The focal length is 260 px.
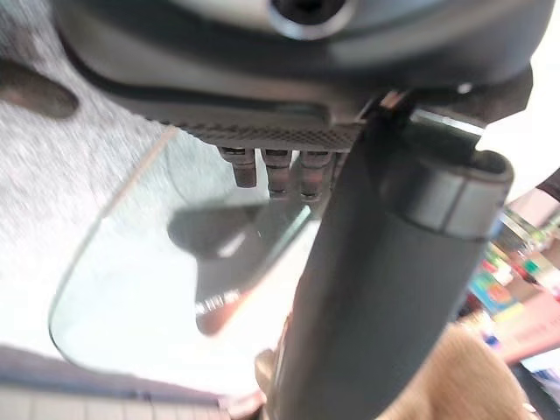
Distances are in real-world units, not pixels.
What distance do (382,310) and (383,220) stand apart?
0.023m

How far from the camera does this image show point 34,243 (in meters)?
0.636

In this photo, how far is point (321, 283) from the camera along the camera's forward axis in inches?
2.89

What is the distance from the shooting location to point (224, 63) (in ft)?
0.146

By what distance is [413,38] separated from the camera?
40 millimetres

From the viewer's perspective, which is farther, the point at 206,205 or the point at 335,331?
the point at 206,205

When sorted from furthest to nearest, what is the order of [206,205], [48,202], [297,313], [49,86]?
1. [48,202]
2. [49,86]
3. [206,205]
4. [297,313]

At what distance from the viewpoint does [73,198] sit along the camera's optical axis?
0.602 meters

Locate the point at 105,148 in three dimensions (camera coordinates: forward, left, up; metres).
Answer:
(0.558, 0.391, 0.153)

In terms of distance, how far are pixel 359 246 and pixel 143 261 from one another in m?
0.342

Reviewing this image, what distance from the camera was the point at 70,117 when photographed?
0.498 metres

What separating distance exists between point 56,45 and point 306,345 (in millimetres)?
604

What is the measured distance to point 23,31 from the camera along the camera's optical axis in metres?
0.384

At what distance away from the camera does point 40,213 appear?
59.1 cm

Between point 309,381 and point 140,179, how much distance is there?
0.817 feet

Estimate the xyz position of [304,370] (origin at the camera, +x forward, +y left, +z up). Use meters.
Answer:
(0.083, -0.004, -0.046)

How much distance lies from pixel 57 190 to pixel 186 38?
0.724 metres

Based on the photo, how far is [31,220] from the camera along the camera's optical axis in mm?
593

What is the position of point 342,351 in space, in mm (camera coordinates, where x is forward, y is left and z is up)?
(73, -14, -36)

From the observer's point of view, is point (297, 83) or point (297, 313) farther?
point (297, 313)

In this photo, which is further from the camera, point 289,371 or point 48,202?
point 48,202

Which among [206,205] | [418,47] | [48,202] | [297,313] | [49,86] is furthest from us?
[48,202]

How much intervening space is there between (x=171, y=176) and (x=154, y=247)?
0.107 meters
